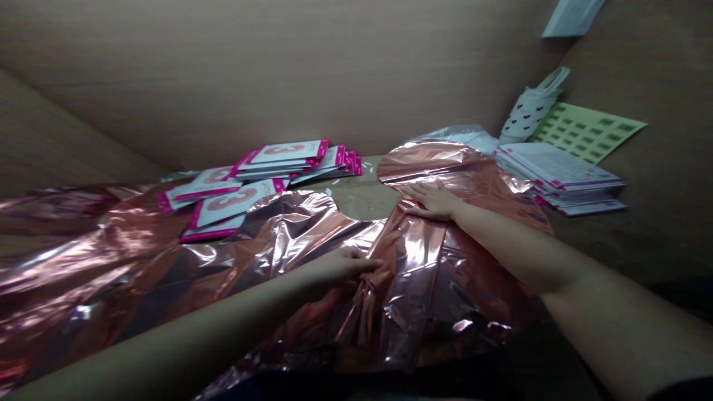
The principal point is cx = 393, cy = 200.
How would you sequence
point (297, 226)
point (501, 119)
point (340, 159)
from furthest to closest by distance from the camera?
point (501, 119) > point (340, 159) > point (297, 226)

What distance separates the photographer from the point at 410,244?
1.053 ft

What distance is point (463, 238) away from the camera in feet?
1.163

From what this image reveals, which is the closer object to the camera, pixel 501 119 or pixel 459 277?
pixel 459 277

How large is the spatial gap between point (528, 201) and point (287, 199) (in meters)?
0.546

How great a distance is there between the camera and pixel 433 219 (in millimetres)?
375

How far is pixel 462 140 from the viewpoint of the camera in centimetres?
53.8

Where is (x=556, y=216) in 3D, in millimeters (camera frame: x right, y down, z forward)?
(343, 45, 376)

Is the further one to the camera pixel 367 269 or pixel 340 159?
pixel 340 159

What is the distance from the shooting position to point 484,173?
0.484 m

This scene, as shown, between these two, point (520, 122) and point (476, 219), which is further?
point (520, 122)

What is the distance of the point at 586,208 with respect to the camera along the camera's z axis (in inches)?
15.05

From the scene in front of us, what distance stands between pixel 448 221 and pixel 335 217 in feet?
0.794

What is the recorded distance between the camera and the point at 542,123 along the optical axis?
1.689ft

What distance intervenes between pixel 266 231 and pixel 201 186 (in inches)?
10.98

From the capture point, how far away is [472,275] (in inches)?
11.46

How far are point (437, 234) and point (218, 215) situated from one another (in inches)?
18.09

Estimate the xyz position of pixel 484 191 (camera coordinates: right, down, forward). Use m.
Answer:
(0.228, -0.030, 0.452)

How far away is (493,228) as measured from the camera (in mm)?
261

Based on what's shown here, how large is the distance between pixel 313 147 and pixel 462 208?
1.440 ft

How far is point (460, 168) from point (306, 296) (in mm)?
489

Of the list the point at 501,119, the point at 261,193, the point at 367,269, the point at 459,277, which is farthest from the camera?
the point at 501,119

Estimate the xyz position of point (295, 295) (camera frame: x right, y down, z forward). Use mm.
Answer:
(-99, 127, 179)
